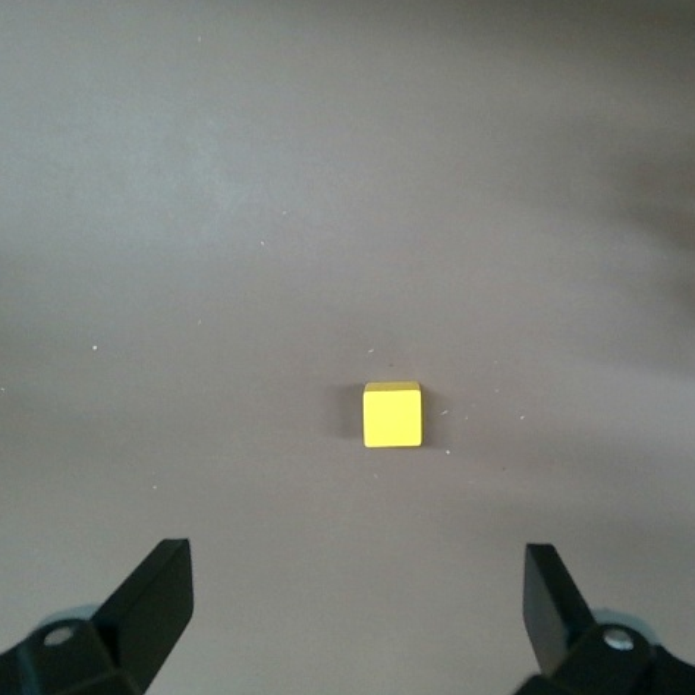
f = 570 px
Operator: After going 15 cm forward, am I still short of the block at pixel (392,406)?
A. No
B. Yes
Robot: B.
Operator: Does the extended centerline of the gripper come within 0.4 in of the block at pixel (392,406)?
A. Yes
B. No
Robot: B.
